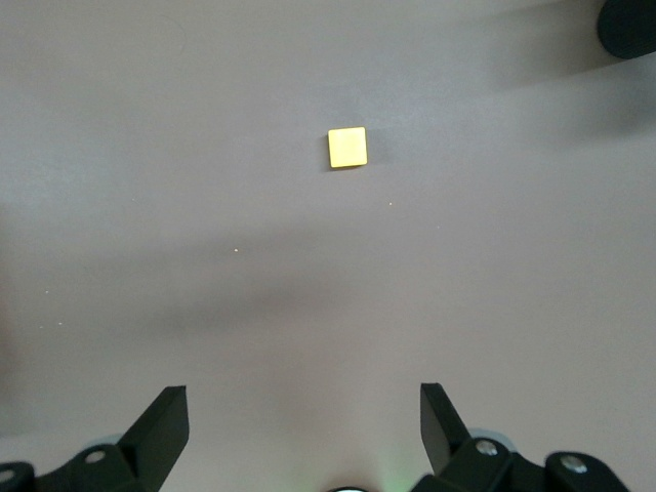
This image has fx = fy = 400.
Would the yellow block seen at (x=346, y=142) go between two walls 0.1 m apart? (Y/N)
Y

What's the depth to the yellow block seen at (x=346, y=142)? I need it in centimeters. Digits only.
54.2

